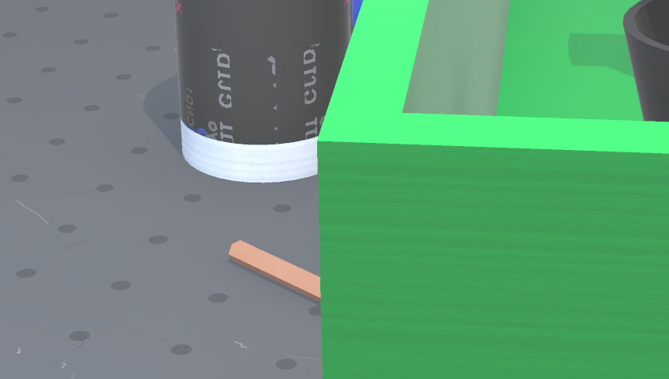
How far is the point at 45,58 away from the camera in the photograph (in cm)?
78.8

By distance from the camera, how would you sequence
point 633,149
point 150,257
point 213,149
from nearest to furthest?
1. point 633,149
2. point 150,257
3. point 213,149

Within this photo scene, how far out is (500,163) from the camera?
288 millimetres

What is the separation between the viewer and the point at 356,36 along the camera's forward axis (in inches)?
13.03

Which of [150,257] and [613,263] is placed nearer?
[613,263]

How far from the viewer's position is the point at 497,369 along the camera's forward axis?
30.4 cm

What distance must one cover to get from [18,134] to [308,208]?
0.132 meters

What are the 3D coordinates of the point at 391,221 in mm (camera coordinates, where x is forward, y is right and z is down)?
(295, 9, 5)

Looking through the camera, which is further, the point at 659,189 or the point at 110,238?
the point at 110,238

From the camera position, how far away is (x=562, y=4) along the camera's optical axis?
32.64 inches

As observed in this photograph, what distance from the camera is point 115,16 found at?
83.3cm

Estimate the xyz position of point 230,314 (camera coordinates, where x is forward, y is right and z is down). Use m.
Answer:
(0.587, -0.033, 0.039)

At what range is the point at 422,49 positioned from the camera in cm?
33.7

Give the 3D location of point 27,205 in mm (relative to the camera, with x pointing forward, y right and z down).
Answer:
(660, -109, 6)

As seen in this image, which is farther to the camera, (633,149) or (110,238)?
(110,238)

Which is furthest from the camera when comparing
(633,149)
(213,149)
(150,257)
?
(213,149)

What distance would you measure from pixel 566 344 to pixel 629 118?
0.423m

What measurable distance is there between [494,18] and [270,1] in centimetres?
8.1

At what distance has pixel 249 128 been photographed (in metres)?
0.665

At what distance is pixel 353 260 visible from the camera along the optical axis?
0.299 meters

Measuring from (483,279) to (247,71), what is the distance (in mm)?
367

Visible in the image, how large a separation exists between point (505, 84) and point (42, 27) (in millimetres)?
215

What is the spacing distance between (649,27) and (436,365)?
10.17 inches
